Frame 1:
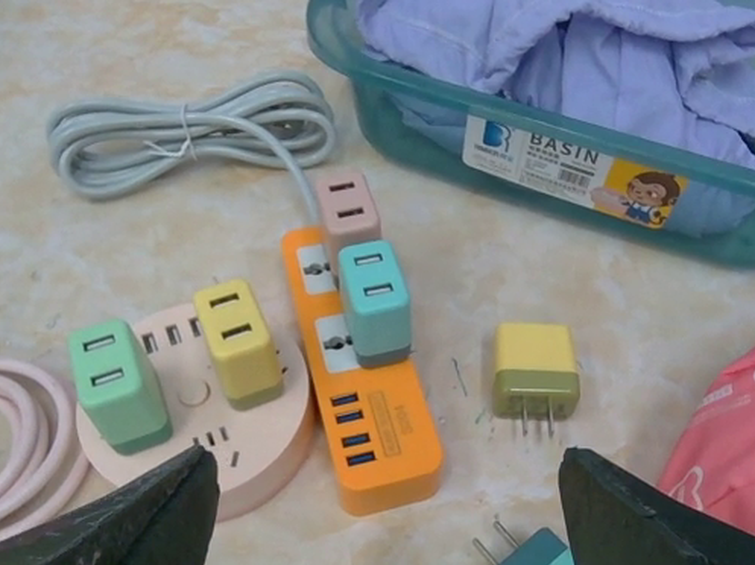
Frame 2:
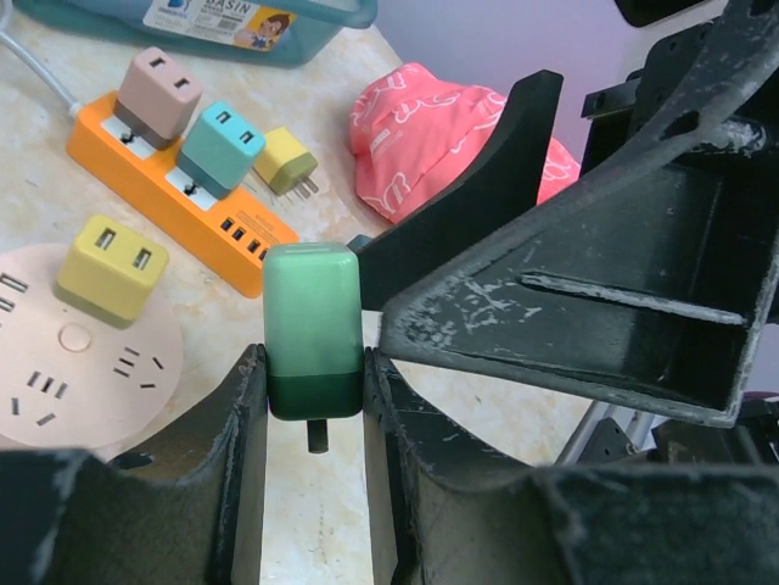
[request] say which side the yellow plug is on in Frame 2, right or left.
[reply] Left
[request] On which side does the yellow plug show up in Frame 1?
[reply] Left
